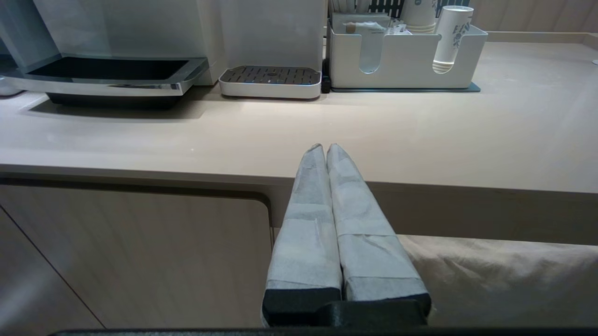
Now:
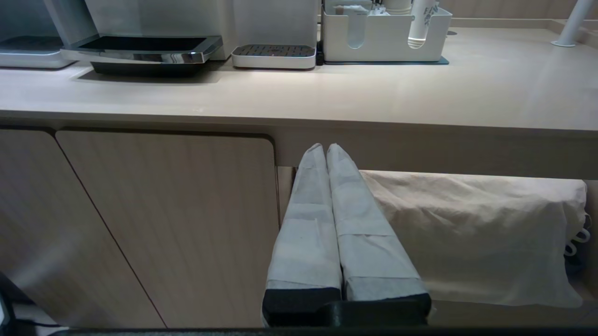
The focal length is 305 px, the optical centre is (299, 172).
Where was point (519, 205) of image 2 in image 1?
[562, 257]
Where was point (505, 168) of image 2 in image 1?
[566, 238]
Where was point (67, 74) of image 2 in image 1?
[16, 105]
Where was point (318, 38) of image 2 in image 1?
[324, 55]
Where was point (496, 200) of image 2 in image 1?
[533, 250]
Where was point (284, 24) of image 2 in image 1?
[284, 43]
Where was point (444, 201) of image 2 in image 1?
[470, 249]
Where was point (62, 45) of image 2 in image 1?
[16, 66]
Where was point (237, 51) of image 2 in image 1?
[226, 76]
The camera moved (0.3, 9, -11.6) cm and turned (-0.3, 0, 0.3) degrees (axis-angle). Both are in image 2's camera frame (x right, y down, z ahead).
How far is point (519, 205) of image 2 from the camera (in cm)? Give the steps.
In image 1: (562, 257)
Lens distortion: small
Corrected for the turn = (562, 257) rotated by (0.3, 0, -0.3) degrees = (562, 254)
Disparity in y = 254 - 205 = 49 px
Pixels from centre = 254 - 172 = 82 px
Depth = (focal length · move down - pixels from centre · move ahead) / disparity = (305 · 9 - 82 · (-11.6)) / 49 = (2745 - (-951.2)) / 49 = 3696.2 / 49 = 75.4 cm
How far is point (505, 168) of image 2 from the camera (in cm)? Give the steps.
In image 1: (566, 238)
Lens distortion: small
Corrected for the turn = (566, 238) rotated by (0.3, 0, -0.3) degrees = (566, 235)
Disparity in y = 235 - 168 = 67 px
Pixels from centre = 235 - 172 = 63 px
Depth = (focal length · move down - pixels from centre · move ahead) / disparity = (305 · 9 - 63 · (-11.6)) / 67 = (2745 - (-730.8)) / 67 = 3475.8 / 67 = 51.9 cm
